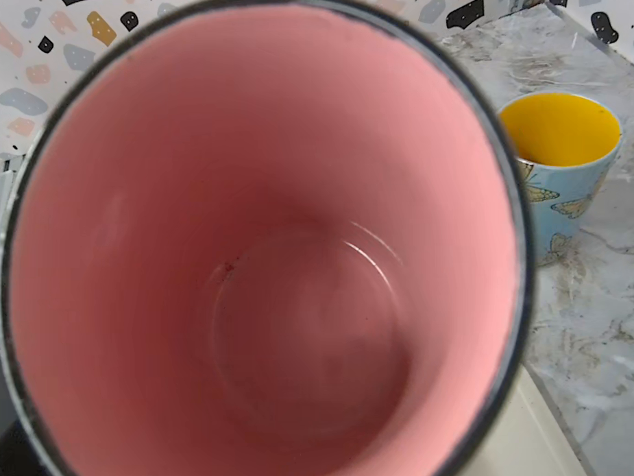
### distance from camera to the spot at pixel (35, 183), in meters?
about 0.069 meters

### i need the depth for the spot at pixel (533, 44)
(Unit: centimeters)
about 65.6 centimeters

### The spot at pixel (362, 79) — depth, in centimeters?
about 8.0 centimeters

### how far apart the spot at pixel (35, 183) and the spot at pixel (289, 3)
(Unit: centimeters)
about 4.8 centimeters

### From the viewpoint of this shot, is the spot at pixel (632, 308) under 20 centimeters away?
no

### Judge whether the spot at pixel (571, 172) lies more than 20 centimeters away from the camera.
yes

